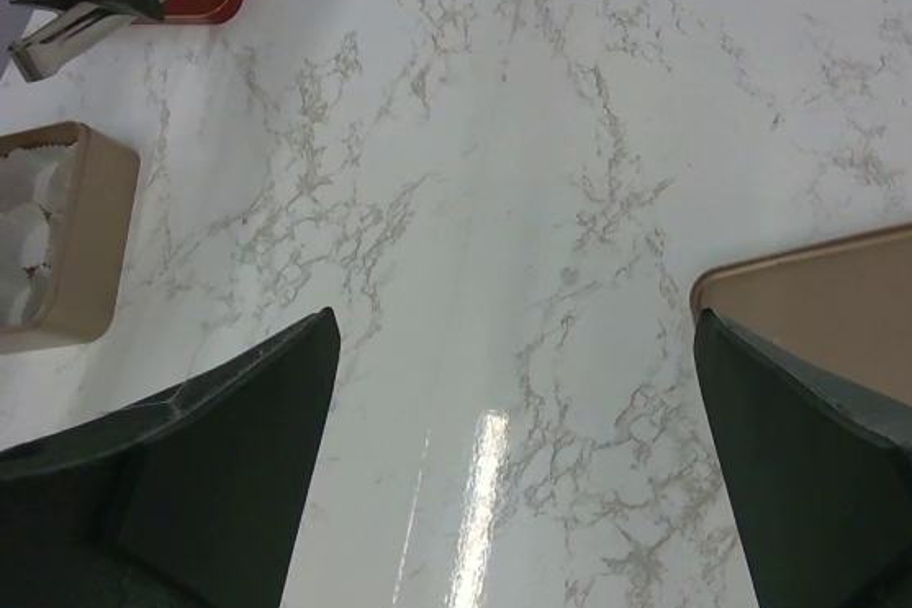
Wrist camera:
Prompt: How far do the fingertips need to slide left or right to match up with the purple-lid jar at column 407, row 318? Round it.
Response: not in this picture

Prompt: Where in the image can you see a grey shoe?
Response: not in view

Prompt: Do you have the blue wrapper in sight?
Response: no

